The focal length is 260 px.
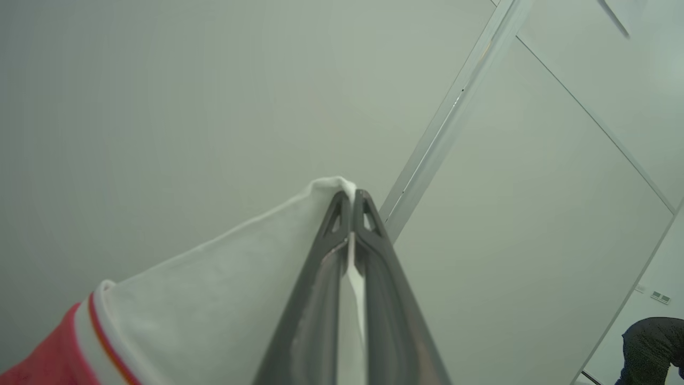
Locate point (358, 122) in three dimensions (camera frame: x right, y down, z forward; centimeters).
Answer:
(3.6, -12.2, 51.5)

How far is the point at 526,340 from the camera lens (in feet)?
2.600

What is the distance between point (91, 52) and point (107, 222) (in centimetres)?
26.7

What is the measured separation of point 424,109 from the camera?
1.796ft

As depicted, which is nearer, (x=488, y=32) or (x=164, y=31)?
(x=164, y=31)

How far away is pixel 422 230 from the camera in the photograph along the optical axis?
0.603 meters

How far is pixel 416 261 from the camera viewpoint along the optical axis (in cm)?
61.6

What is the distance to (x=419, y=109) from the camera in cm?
54.4

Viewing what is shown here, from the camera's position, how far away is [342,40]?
475 mm

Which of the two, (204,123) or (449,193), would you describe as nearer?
(204,123)

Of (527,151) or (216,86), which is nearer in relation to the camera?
(216,86)

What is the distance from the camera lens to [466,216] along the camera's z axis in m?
0.629

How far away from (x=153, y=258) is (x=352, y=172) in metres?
0.399

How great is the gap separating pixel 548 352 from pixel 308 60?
1153 millimetres

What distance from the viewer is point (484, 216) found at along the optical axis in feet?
2.112

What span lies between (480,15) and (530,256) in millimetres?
635

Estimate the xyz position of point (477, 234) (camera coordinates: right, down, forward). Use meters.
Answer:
(0.344, 0.125, 0.649)

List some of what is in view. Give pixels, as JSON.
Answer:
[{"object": "dark-clothed person", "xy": [649, 347]}]
